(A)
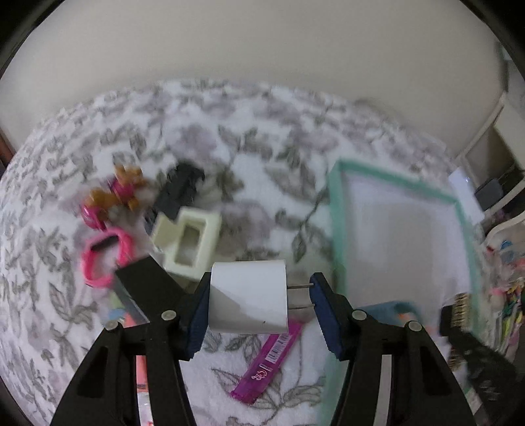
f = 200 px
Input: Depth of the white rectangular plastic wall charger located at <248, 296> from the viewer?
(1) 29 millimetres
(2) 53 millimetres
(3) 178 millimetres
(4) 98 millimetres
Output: (4) 98 millimetres
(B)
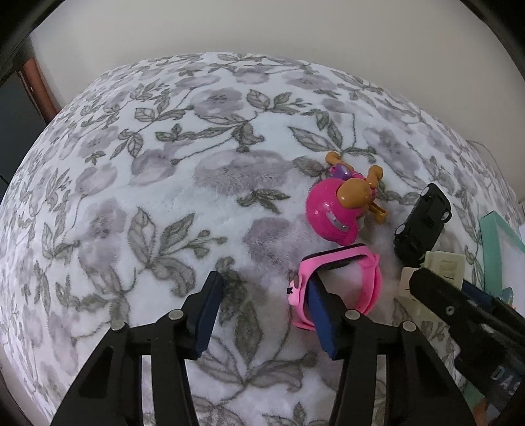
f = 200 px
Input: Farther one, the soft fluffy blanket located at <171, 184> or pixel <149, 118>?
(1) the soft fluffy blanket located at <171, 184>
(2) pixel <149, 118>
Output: (2) pixel <149, 118>
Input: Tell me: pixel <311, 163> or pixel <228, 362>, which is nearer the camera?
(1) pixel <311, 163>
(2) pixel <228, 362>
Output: (2) pixel <228, 362>
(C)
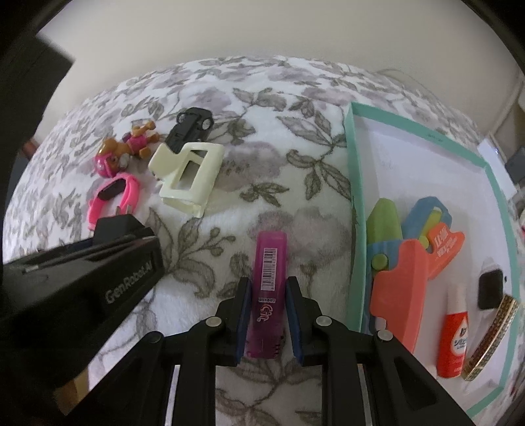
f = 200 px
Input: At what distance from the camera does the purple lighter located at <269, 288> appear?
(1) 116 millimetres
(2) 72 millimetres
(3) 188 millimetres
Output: (1) 116 millimetres
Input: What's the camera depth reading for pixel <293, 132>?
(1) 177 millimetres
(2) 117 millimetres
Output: (1) 177 millimetres
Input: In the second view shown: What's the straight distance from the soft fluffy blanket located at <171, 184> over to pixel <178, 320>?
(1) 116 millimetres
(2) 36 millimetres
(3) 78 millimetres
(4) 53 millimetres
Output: (1) 116 millimetres
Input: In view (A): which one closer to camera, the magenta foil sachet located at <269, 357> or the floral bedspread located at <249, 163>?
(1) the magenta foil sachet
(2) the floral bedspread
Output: (1) the magenta foil sachet
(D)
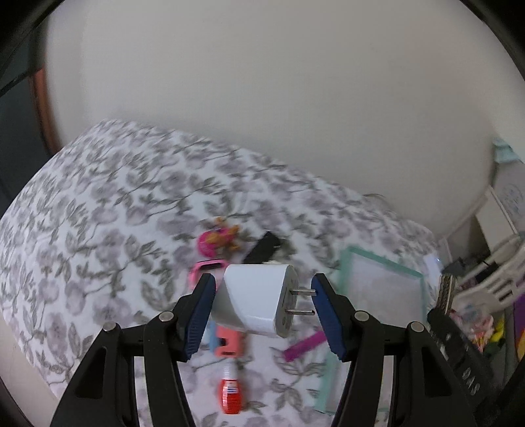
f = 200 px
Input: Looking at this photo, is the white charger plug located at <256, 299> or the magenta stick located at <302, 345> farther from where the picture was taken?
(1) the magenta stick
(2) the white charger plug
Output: (1) the magenta stick
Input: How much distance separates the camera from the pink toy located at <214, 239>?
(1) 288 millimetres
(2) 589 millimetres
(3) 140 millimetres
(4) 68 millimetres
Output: (1) 288 millimetres
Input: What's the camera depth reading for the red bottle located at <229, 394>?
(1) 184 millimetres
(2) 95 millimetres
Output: (1) 184 millimetres
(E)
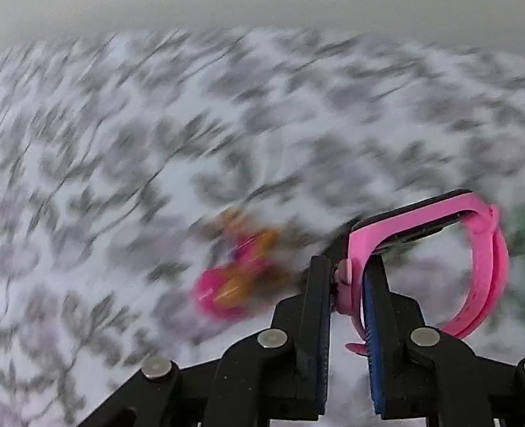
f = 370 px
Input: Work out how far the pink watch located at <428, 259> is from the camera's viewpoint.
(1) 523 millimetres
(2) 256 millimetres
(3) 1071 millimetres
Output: (2) 256 millimetres
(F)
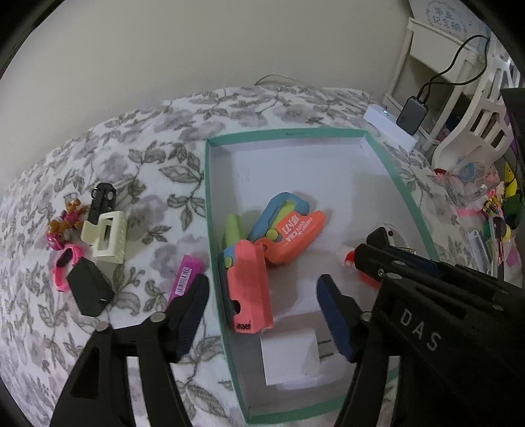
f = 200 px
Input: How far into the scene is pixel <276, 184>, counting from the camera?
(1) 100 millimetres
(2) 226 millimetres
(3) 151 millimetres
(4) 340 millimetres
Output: (2) 226 millimetres
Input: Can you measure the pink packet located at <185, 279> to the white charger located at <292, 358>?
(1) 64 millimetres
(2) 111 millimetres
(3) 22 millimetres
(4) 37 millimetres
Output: (2) 111 millimetres
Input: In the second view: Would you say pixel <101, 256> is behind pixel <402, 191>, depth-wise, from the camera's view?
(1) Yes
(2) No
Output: (2) No
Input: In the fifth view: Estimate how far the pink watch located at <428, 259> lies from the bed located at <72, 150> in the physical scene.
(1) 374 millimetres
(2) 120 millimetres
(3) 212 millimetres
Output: (1) 374 millimetres
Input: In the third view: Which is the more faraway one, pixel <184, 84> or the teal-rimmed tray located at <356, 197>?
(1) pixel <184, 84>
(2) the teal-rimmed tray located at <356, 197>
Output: (1) pixel <184, 84>
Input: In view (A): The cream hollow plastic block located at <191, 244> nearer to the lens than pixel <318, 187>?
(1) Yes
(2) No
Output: (1) Yes
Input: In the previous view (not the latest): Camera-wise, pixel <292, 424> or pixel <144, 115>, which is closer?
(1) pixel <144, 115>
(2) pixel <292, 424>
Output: (2) pixel <292, 424>
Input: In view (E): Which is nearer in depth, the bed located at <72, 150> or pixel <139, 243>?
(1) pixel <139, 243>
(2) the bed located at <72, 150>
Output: (1) pixel <139, 243>
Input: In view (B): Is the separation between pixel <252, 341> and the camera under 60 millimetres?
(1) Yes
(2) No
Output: (2) No
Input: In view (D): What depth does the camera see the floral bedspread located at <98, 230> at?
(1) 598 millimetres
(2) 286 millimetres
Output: (2) 286 millimetres
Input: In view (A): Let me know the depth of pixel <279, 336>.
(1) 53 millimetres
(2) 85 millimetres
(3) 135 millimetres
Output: (3) 135 millimetres
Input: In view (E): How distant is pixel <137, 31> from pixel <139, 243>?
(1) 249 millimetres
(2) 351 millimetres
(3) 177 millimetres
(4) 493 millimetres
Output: (2) 351 millimetres
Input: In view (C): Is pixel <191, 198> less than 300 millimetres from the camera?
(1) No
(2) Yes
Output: (2) Yes
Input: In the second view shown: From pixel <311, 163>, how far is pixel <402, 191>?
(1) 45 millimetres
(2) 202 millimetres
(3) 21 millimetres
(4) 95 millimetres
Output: (4) 95 millimetres
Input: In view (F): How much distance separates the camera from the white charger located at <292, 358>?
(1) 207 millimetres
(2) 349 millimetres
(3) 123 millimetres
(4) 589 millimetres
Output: (3) 123 millimetres
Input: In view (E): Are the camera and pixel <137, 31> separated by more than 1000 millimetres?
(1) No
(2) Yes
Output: (1) No
